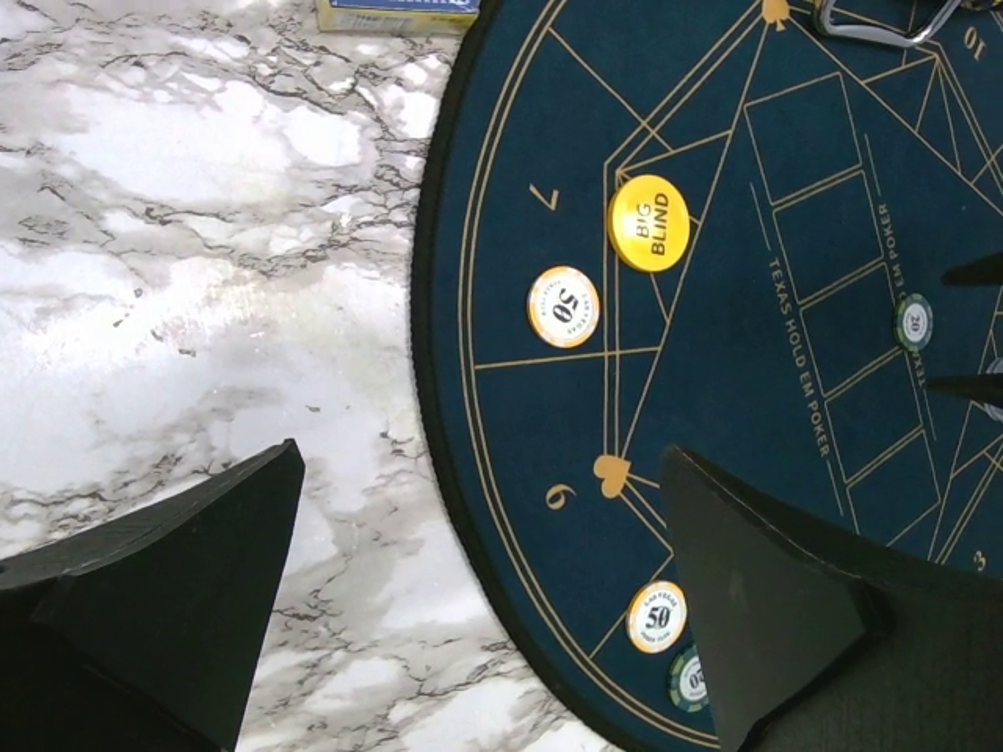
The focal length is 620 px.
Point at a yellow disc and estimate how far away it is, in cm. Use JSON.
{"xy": [649, 215], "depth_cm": 32.3}
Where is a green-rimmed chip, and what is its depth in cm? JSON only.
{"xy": [687, 690], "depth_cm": 35.3}
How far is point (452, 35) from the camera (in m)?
0.28
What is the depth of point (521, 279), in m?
0.30
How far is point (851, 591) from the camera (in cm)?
6.9
